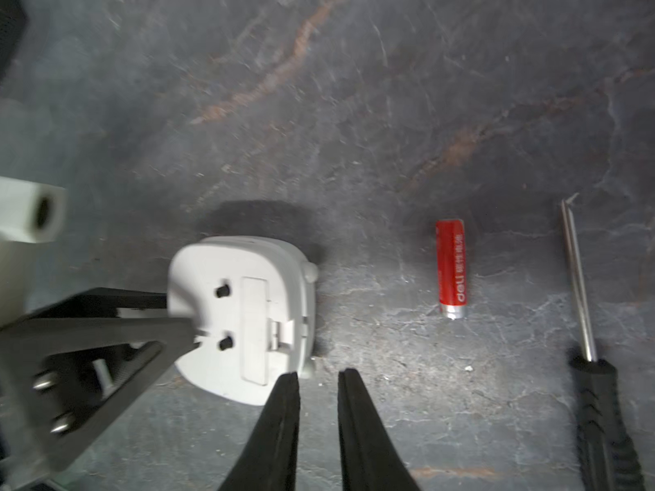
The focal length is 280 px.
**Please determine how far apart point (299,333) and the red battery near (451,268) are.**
About 8.9 centimetres

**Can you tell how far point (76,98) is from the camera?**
About 24.6 centimetres

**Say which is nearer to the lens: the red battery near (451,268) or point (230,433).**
The red battery near (451,268)

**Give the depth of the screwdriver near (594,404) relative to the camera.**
About 13.0 centimetres

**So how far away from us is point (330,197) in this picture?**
About 17.3 centimetres

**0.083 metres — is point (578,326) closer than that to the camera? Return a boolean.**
False

